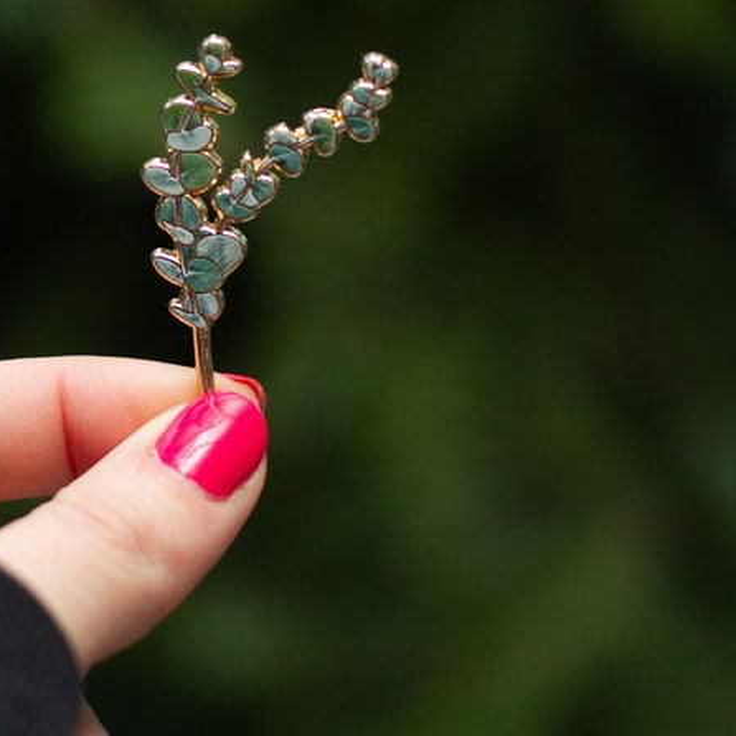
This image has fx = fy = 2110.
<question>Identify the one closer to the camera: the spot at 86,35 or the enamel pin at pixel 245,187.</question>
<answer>The enamel pin at pixel 245,187</answer>
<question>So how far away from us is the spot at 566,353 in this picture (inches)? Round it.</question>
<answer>13 inches</answer>
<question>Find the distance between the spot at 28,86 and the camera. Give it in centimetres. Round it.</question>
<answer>35 centimetres</answer>
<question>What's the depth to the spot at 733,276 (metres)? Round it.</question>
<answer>0.33 metres</answer>
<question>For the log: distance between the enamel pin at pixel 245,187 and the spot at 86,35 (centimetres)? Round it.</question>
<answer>6 centimetres</answer>
